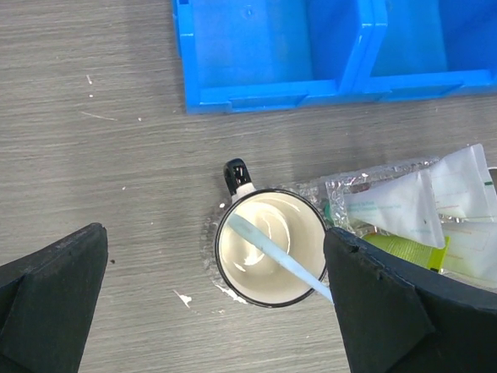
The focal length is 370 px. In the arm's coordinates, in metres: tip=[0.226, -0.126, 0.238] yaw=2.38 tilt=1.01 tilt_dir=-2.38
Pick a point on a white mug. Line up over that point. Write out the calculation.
White mug: at (276, 209)
Spot straight below the gripper: (199, 237)
Error right in the picture ~ 0.057 m
Error up in the picture ~ 0.021 m
Picture right, in the arm's axes = (cos(yaw), sin(yaw)) = (cos(2.38), sin(2.38)) = (-0.724, 0.690)
Picture up, in the arm's axes = (-sin(yaw), cos(yaw)) = (-0.690, -0.724)
Move = error right * picture right + error up * picture up = 0.057 * (-0.724, 0.690) + 0.021 * (-0.690, -0.724) = (-0.056, 0.024) m
Goal = tip + move = (0.226, -0.126) + (-0.056, 0.024) = (0.170, -0.102) m
Distance to move = sqrt((-0.056)**2 + 0.024**2) = 0.061 m
Lined up before the move (within 0.02 m)? 0.061 >= 0.02, so no
